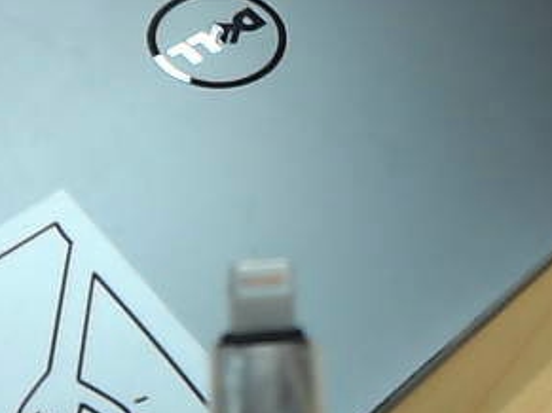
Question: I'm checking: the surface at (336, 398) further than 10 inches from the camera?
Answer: Nope

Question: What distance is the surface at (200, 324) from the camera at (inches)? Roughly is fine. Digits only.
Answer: 8

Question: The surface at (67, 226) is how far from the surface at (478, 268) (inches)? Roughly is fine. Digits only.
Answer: 4

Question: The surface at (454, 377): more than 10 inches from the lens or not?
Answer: Nope

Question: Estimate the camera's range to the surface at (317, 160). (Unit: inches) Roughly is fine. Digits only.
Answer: 9

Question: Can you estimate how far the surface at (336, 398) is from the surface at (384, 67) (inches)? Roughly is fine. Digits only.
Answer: 4

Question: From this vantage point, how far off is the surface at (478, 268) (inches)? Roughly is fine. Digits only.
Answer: 8

